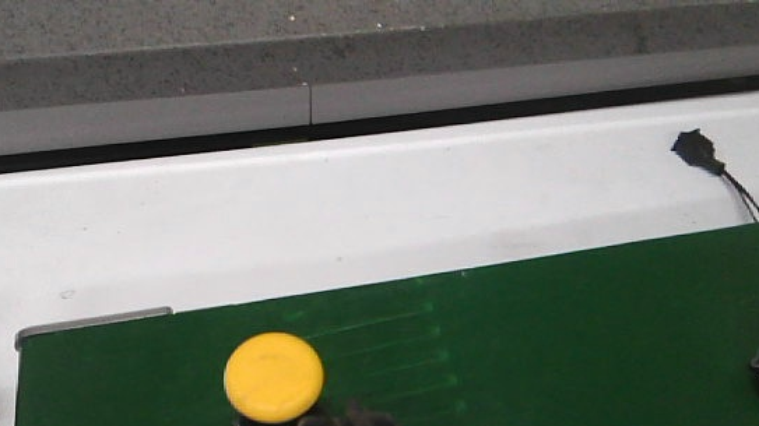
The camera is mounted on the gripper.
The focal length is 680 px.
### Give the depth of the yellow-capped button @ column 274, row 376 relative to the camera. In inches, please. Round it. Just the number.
11

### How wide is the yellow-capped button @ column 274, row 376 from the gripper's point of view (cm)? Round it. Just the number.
4

